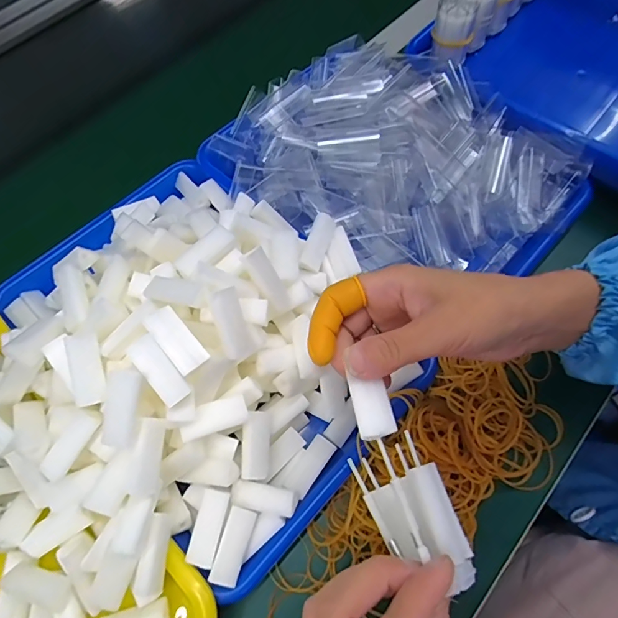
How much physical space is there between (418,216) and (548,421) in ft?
0.661

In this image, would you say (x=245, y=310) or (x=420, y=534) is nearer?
(x=420, y=534)

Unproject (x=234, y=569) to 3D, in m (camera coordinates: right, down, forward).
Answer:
(-0.048, 0.169, 0.273)

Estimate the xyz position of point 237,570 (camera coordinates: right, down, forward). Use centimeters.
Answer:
(-4.7, 16.9, 27.4)

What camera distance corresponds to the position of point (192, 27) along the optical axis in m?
2.012

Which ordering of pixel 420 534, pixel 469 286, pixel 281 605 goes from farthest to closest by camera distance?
pixel 281 605 → pixel 469 286 → pixel 420 534

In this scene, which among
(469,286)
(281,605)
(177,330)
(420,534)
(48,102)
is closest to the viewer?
(420,534)

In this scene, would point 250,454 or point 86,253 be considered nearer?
point 250,454

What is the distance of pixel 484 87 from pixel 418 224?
17.1cm

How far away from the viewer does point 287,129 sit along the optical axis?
1.384ft

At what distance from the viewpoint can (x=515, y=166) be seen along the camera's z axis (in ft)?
1.260

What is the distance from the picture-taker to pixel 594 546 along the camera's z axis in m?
0.288

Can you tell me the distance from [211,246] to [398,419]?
0.626ft

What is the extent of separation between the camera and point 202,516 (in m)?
0.283

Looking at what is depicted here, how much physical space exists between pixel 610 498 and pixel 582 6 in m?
0.562

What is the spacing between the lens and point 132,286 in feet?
1.031

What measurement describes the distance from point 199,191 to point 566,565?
43.3 centimetres

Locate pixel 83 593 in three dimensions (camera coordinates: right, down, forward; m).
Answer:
(-0.146, 0.185, 0.274)

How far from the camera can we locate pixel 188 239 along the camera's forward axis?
0.342 m

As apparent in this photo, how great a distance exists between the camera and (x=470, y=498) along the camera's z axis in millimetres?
303

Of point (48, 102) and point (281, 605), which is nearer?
point (281, 605)

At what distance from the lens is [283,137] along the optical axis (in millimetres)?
425

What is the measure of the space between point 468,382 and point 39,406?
31.4 centimetres
